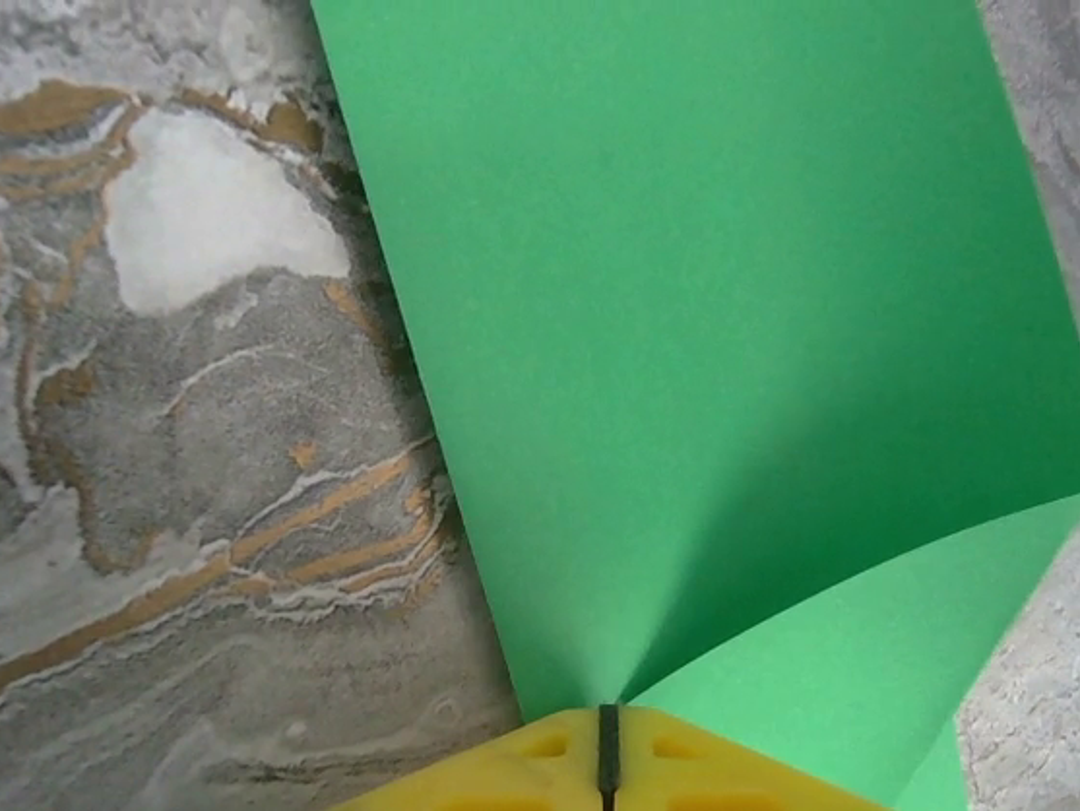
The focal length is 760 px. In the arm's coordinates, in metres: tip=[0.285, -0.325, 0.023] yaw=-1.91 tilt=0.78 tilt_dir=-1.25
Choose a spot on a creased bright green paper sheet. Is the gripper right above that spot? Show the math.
Creased bright green paper sheet: at (724, 266)
Spot straight below the gripper: (567, 733)
Offset right in the picture ≈ 0.018 m
Offset up in the picture ≈ 0.063 m
Picture right, in the arm's axes = (cos(yaw), sin(yaw)) = (cos(-1.91), sin(-1.91)) = (-0.333, -0.943)
Picture up, in the arm's axes = (-sin(yaw), cos(yaw)) = (0.943, -0.333)
Move = offset right × picture right + offset up × picture up = 0.018 × (-0.333, -0.943) + 0.063 × (0.943, -0.333) = (0.053, -0.038) m
Goal = tip + move = (0.285, -0.325) + (0.053, -0.038) = (0.338, -0.363) m
Distance to move = √(0.053² + (-0.038)²) = 0.065 m
Lined up (within 0.02 m)? 0.065 ≥ 0.02, so no
